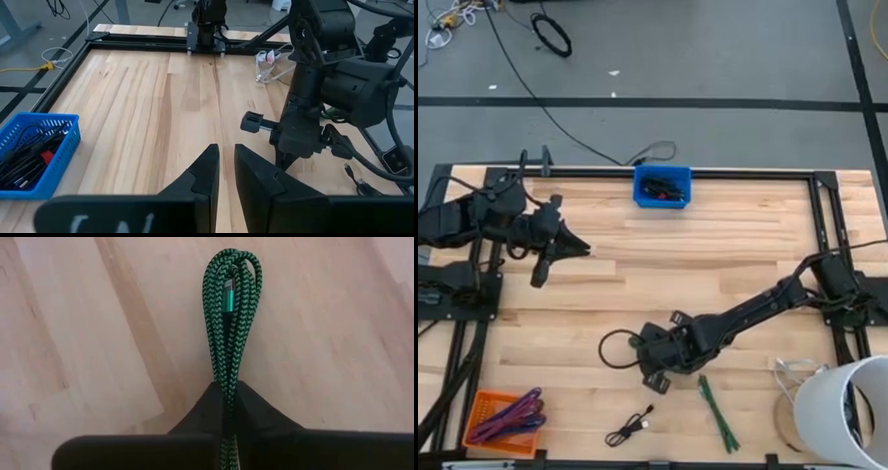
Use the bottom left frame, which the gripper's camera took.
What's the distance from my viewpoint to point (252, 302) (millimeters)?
Maybe 96 millimeters.
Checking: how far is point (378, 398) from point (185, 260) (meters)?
About 0.119 meters, straight-line.
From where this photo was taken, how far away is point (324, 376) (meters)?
Roughly 0.103 meters from the viewpoint.
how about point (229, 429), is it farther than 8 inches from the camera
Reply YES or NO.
NO
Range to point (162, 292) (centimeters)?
Roughly 11.1 centimeters from the viewpoint.
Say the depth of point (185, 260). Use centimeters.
The depth is 11.1 centimeters.
